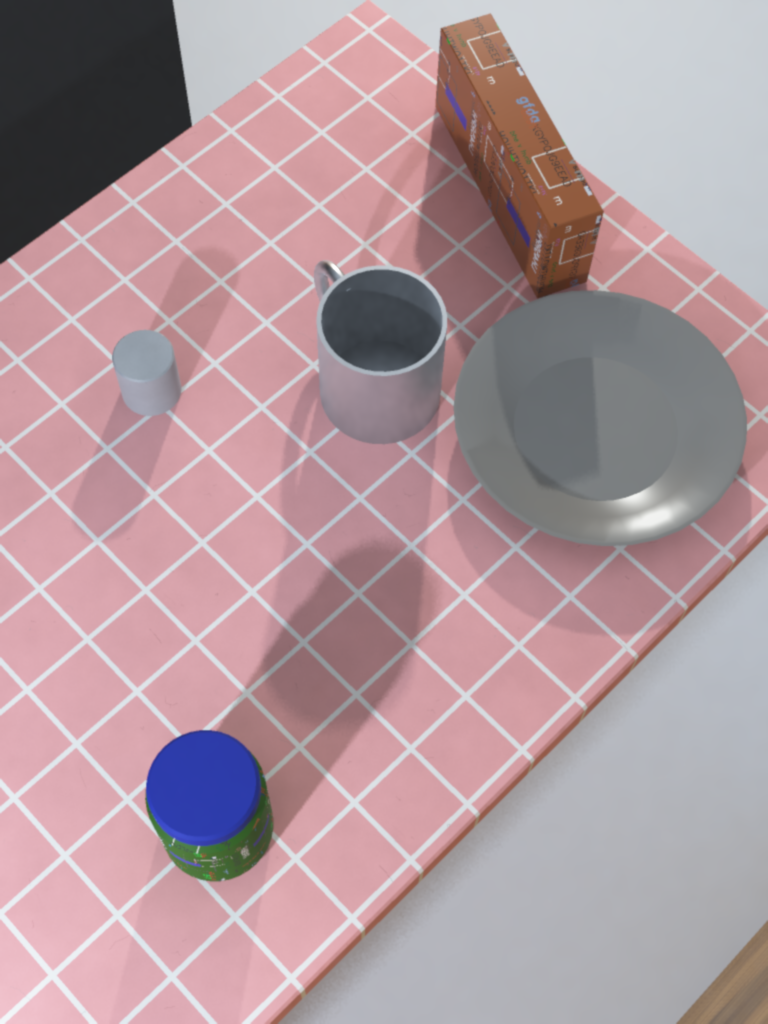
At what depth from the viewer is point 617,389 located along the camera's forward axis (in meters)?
1.032

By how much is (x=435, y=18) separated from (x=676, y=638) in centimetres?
95.5

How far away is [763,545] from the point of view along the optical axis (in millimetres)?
1709

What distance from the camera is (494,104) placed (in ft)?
3.404

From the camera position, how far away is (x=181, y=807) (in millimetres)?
803

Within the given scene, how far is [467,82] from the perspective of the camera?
1053mm

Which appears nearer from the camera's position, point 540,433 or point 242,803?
point 242,803

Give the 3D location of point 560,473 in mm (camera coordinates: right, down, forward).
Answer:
(120, -26, 1002)

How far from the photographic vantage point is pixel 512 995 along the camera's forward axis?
4.879 feet

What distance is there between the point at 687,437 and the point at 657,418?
2.5 centimetres

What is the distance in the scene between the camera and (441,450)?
1.013 meters

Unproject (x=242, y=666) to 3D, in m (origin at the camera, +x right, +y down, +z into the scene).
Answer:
(-0.090, 0.099, 0.943)

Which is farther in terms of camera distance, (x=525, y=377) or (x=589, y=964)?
(x=589, y=964)

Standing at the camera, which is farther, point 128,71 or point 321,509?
point 128,71

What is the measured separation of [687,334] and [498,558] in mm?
213

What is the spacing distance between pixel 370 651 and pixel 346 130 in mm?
426

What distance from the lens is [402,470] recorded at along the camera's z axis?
1.006 metres
